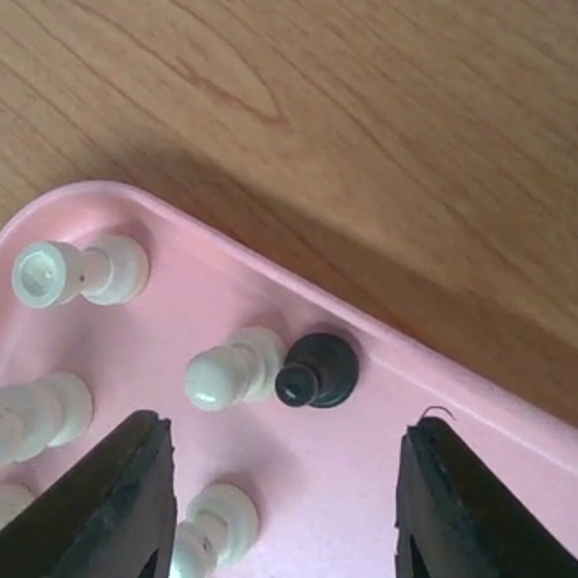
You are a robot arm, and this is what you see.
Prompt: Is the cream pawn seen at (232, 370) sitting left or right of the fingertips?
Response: Left, as far as I can tell.

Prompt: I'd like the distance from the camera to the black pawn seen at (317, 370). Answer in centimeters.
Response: It's roughly 13 centimetres from the lens.

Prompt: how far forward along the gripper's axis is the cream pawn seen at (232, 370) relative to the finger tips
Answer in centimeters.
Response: Roughly 3 centimetres.

